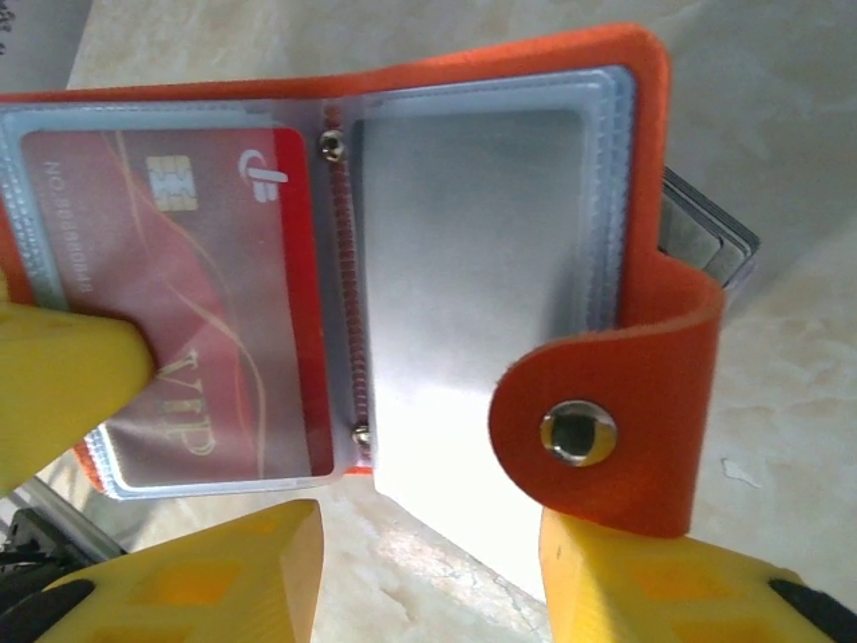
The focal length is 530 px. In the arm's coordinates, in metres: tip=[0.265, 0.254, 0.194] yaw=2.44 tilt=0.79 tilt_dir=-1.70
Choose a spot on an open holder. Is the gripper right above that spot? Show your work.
Open holder: at (630, 375)
Spot straight below the gripper: (612, 462)
Error right in the picture ≈ 0.037 m
Error up in the picture ≈ 0.023 m
Picture right, in the arm's axes = (cos(yaw), sin(yaw)) = (cos(2.44), sin(2.44)) = (-0.764, 0.645)
Picture up, in the arm's axes = (-sin(yaw), cos(yaw)) = (-0.645, -0.764)
Move = error right * picture right + error up * picture up = 0.037 * (-0.764, 0.645) + 0.023 * (-0.645, -0.764) = (-0.043, 0.006) m
New position = tip + move = (0.265, 0.254) + (-0.043, 0.006) = (0.222, 0.260) m
Distance to move = sqrt((-0.043)^2 + 0.006^2) = 0.043 m
Lined up (within 0.02 m)? 0.043 >= 0.02, so no
